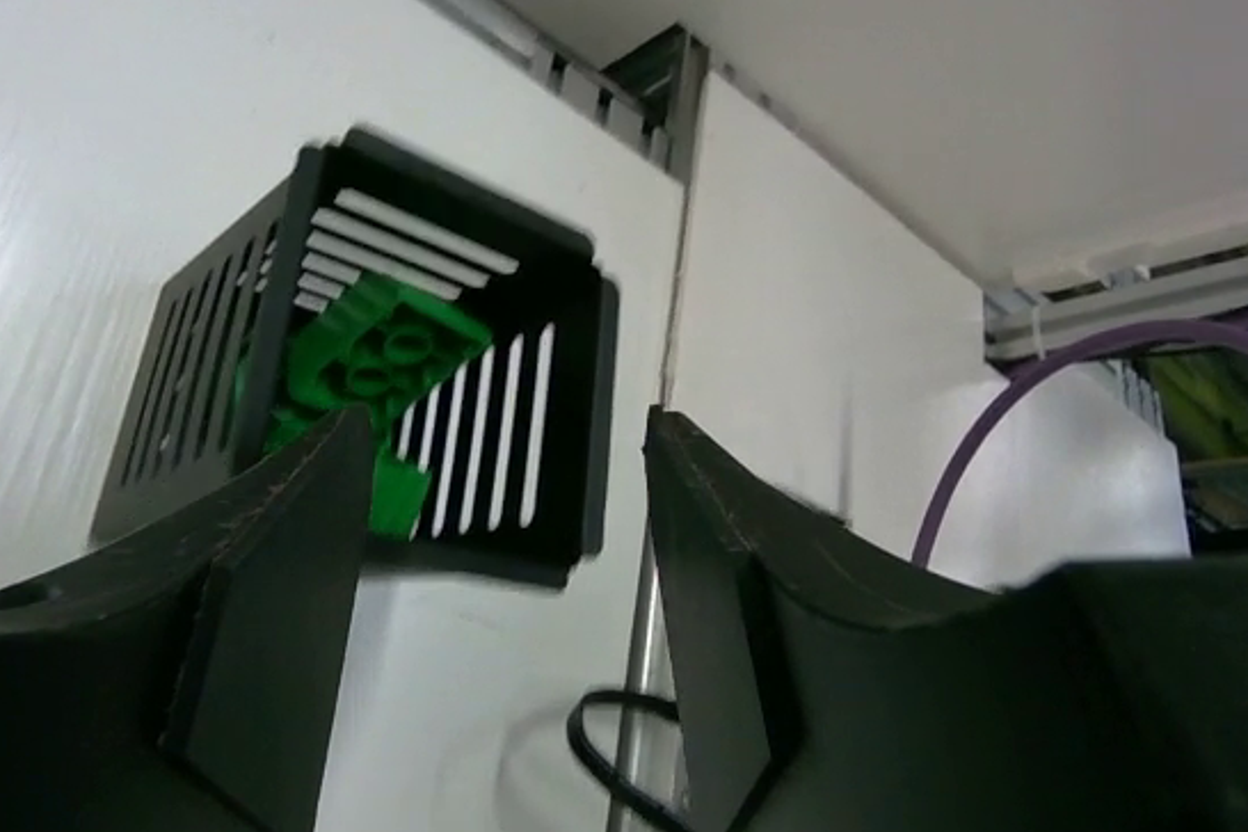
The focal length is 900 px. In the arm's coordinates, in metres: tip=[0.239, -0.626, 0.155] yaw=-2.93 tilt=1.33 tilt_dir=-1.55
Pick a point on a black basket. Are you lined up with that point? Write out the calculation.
Black basket: at (206, 376)
Spot straight below the gripper: (221, 535)
Offset right in the picture ~ -0.030 m
Offset up in the picture ~ 0.022 m
Picture right, in the arm's axes = (cos(yaw), sin(yaw)) = (cos(-2.93), sin(-2.93)) = (-0.978, -0.210)
Picture up, in the arm's axes = (-sin(yaw), cos(yaw)) = (0.210, -0.978)
Move = offset right * picture right + offset up * picture up = -0.030 * (-0.978, -0.210) + 0.022 * (0.210, -0.978) = (0.034, -0.015) m
Target = tip + move = (0.239, -0.626) + (0.034, -0.015) = (0.273, -0.641) m
Distance to move = sqrt(0.034**2 + (-0.015)**2) = 0.037 m
Lined up (within 0.02 m)? 0.037 >= 0.02, so no
